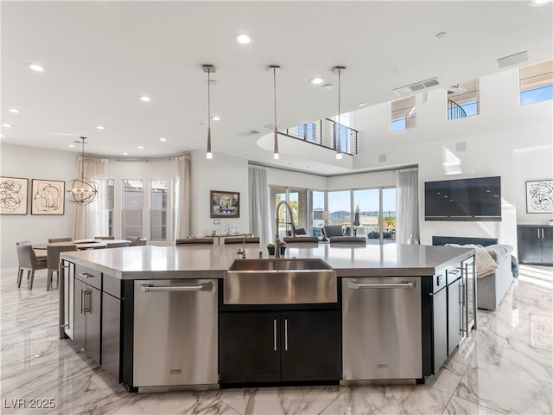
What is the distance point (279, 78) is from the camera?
130 inches

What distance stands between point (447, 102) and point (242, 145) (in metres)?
5.41

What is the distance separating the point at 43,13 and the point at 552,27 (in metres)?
4.14

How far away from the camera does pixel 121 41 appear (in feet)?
8.50

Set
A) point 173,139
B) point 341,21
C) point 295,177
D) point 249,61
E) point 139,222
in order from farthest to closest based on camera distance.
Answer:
1. point 295,177
2. point 139,222
3. point 173,139
4. point 249,61
5. point 341,21

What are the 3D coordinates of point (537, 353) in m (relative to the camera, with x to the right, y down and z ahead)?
(2.35, 1.31, 2.59)

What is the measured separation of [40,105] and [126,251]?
113 inches

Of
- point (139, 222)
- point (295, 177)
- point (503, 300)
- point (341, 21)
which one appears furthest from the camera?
point (295, 177)

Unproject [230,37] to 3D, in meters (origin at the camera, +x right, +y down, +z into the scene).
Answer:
(-0.41, -1.51, 2.56)

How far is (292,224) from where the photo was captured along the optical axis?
97.7 inches

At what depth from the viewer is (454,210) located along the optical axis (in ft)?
23.6

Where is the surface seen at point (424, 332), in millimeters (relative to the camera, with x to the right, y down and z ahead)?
(1045, 881, 2031)

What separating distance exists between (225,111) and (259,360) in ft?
11.7

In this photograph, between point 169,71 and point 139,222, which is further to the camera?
point 139,222

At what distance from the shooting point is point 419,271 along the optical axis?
6.51ft

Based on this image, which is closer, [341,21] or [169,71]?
[341,21]

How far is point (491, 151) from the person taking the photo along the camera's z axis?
683 cm

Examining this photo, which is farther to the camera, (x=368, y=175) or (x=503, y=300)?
(x=368, y=175)

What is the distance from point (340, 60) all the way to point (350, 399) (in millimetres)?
2961

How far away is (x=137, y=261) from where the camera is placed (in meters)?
2.28

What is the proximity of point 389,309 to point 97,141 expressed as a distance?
6.49 meters

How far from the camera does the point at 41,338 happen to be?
295 centimetres

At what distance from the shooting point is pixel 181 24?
2.38 metres
